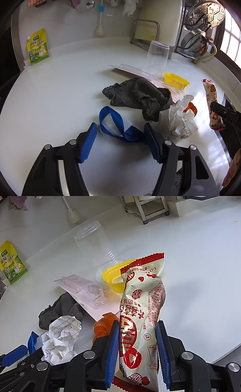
Which object has the greater depth, the spot at pixel column 88, row 232 or the white counter near column 212, row 274?
The spot at pixel column 88, row 232
Distance of the spot at pixel column 113, row 355 relative to the white counter near column 212, row 274? Roughly is fine.
About 18 cm
Compare the spot at pixel column 20, row 220 with the spot at pixel column 113, row 355: which one is closer to the camera?
The spot at pixel column 113, row 355
The spot at pixel column 139, row 302 or the spot at pixel column 121, row 245: which one is nearer the camera?
The spot at pixel column 139, row 302
What is the distance between the camera and the spot at pixel column 237, row 228? Roughly is fine.
About 23 cm
Depth reading at the spot at pixel column 180, row 274? Roughly is fine.
About 21 cm
